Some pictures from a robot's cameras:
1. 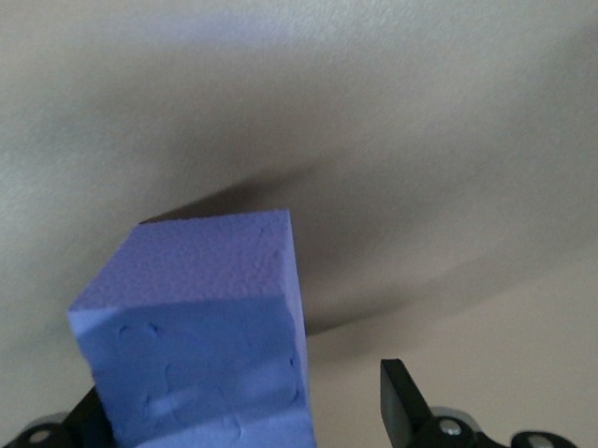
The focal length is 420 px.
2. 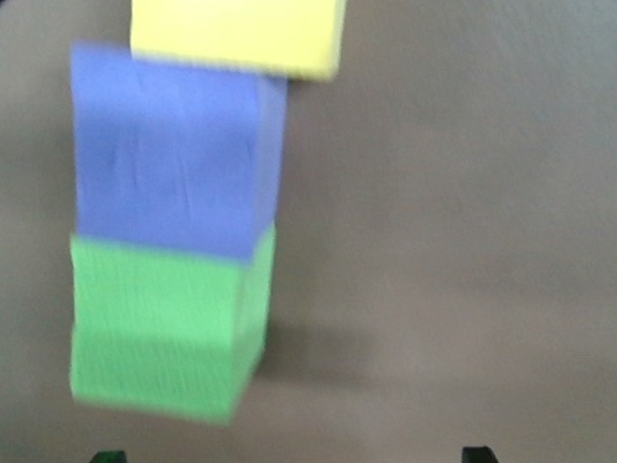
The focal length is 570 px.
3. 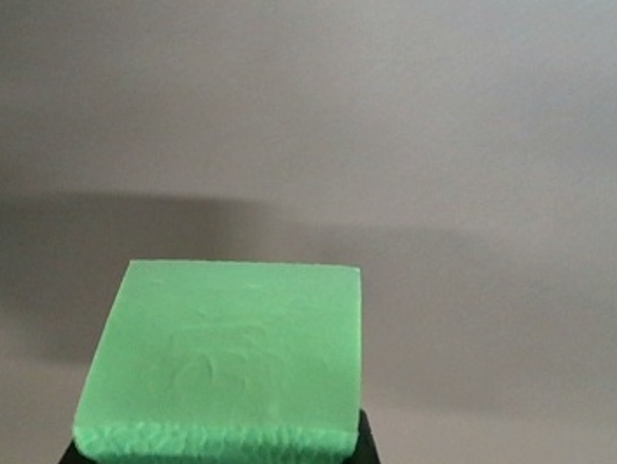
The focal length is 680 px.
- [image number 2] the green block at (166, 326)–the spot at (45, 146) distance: 105 mm
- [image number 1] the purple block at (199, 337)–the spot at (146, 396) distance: 25 mm
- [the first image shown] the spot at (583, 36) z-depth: 137 mm
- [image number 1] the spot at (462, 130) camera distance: 148 mm
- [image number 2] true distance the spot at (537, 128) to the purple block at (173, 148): 137 mm
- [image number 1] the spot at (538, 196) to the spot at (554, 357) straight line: 81 mm
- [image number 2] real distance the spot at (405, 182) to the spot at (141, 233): 105 mm
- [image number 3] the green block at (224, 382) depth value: 136 mm
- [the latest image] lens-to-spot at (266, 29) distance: 220 mm
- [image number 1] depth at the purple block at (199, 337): 103 mm
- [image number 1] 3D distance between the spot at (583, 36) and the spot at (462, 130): 47 mm
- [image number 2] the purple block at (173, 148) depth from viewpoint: 176 mm
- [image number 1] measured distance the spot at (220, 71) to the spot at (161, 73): 20 mm
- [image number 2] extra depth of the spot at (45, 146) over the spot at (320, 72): 75 mm
